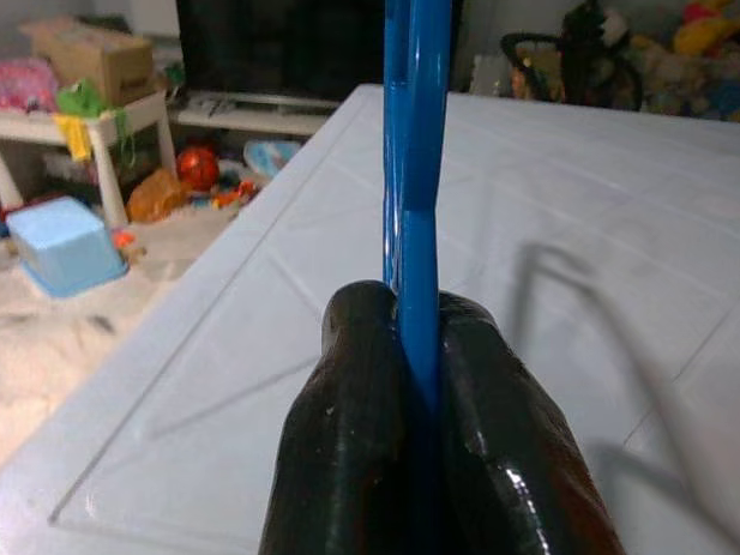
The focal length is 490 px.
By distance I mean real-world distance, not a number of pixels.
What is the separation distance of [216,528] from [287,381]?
0.068 metres

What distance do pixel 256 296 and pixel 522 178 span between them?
30.6cm

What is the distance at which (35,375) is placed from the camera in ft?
3.842

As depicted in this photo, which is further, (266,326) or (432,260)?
(266,326)

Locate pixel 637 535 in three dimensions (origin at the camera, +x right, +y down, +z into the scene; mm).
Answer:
(92, 89, 165)

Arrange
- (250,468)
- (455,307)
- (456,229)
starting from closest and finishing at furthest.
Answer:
(455,307), (250,468), (456,229)

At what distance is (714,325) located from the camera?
27.7cm

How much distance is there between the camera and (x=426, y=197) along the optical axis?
0.082 meters

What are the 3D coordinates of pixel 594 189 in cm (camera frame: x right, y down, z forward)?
(21.0, -8.2, 44.9)

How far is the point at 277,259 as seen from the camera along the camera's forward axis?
0.991ft

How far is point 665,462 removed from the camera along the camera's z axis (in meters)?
0.193

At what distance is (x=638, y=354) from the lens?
0.249 m

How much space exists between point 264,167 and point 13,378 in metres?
0.840

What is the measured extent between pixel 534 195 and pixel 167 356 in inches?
13.05

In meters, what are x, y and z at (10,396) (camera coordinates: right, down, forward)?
(-0.826, 0.272, 1.116)

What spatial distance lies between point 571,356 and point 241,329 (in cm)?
16.6

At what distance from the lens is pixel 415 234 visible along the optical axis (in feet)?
0.264

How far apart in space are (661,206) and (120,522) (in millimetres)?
458

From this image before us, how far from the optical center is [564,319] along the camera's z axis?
0.886 ft

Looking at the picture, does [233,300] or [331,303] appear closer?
[331,303]

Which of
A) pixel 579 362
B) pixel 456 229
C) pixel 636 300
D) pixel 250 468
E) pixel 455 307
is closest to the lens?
pixel 455 307

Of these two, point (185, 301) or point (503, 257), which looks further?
point (503, 257)

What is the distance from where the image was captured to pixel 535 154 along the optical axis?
0.529 meters
